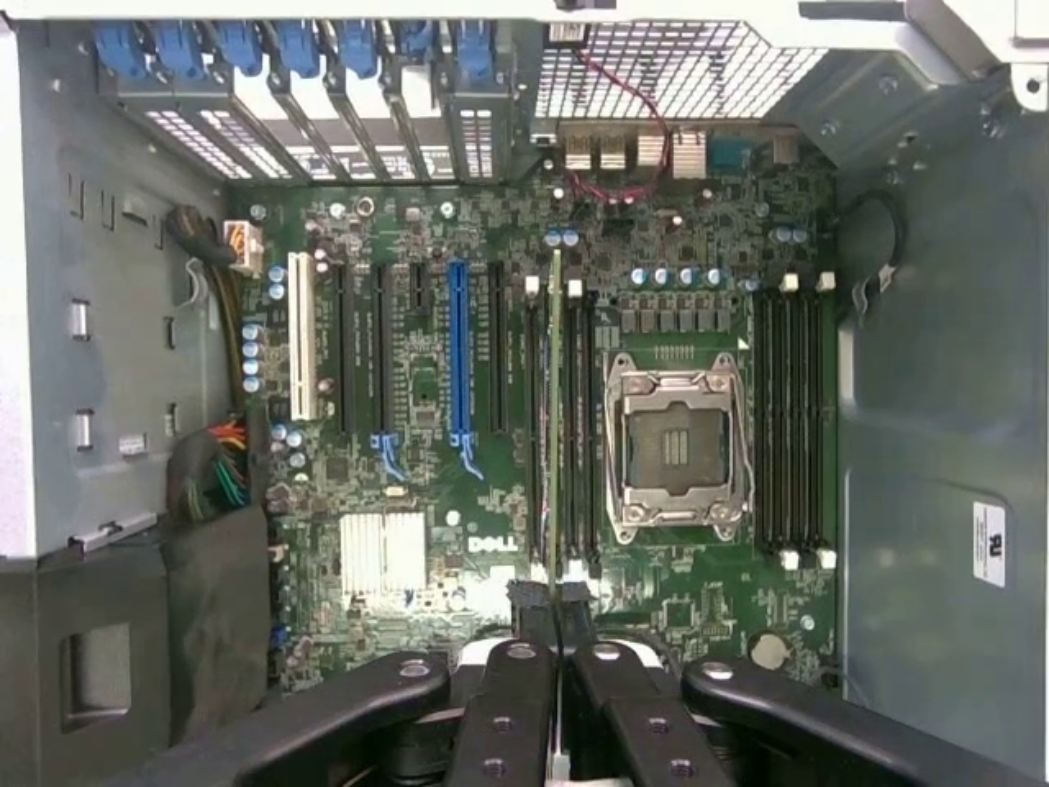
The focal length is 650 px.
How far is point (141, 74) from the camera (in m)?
0.227
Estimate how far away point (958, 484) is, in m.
0.261
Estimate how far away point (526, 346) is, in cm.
34.5
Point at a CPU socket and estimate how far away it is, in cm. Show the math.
Location: (679, 471)
Endpoints: (679, 371), (679, 525)
Span in the image = 525 - 371 = 154 px
Actual span: about 8.3 cm
Depth = focal length * actual span / span in the image = 650 * 8.3 / 154 = 35.0 cm
